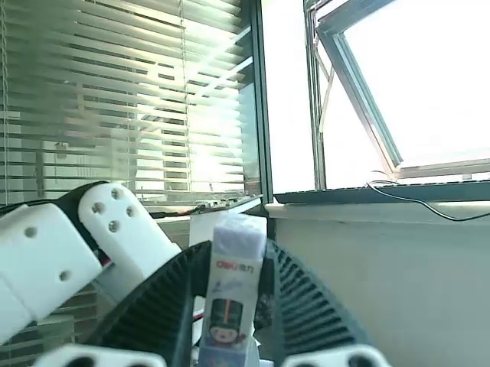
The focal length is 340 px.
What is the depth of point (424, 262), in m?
0.493
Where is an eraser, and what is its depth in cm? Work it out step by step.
Location: (233, 290)
Edges: (208, 288), (257, 294)
Size in the image = √((257 − 208)² + (294 − 288)²) = 49 px
True size ≈ 1.7 cm
Distance from the camera = focal length × true size ÷ size in the image = 340 × 1.7 ÷ 49 = 11.8 cm
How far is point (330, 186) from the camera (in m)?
0.883
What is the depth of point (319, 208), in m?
0.620
